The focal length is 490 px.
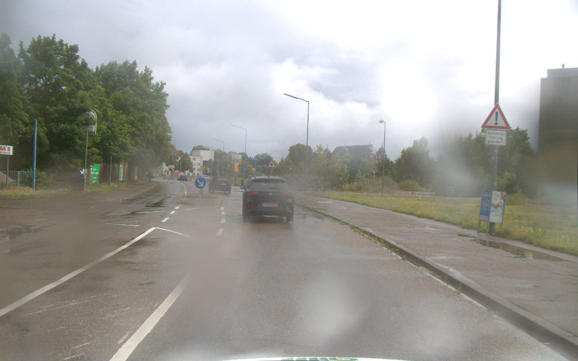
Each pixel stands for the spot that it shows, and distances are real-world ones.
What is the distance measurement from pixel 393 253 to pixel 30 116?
87.3 ft

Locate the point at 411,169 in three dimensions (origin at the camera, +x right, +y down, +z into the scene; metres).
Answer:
(13.14, -0.85, 54.27)

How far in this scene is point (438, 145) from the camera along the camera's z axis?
1489 cm

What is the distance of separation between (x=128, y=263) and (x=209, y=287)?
2683 millimetres

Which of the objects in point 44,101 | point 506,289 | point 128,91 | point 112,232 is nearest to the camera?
point 506,289

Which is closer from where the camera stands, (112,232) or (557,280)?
(557,280)

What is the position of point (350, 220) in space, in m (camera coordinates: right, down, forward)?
(2.08, 1.48, 17.70)

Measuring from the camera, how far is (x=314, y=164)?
227 ft

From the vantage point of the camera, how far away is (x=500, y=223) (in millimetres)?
17525

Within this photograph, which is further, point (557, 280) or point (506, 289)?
point (557, 280)

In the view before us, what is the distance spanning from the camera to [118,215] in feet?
61.7

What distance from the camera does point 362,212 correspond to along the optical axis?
22.3 meters

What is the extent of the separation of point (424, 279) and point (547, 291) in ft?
5.67

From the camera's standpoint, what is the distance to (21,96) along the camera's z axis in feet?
84.0

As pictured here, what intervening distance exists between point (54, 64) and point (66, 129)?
430 cm

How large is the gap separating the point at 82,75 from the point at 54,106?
325 centimetres

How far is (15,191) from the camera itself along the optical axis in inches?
1026

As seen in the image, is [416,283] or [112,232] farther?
[112,232]

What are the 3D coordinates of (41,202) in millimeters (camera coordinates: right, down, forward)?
(-12164, 1152, 23452)

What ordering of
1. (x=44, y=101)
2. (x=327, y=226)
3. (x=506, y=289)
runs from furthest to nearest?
(x=44, y=101), (x=327, y=226), (x=506, y=289)

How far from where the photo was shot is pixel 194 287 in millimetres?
6904

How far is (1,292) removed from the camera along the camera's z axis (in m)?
6.43

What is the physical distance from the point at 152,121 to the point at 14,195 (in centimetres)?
3168
